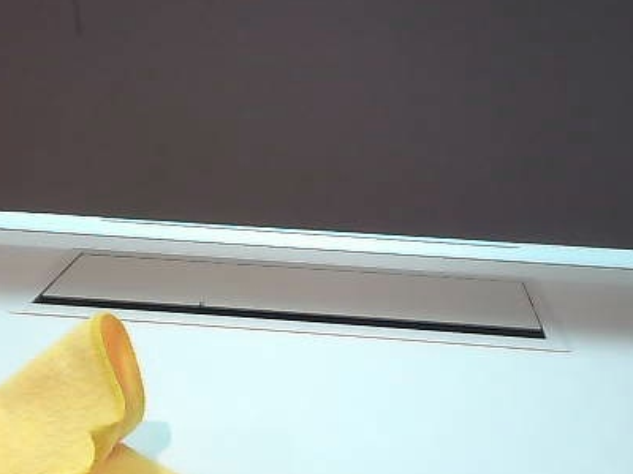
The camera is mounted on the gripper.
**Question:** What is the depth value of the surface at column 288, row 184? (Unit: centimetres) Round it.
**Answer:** 61 centimetres

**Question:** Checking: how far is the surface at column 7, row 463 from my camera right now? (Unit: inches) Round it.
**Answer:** 12 inches

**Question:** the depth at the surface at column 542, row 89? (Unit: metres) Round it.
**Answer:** 0.57 metres

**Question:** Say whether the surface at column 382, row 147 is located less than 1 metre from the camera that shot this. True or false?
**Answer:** True

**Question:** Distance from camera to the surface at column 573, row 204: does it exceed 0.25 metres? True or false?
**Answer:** True

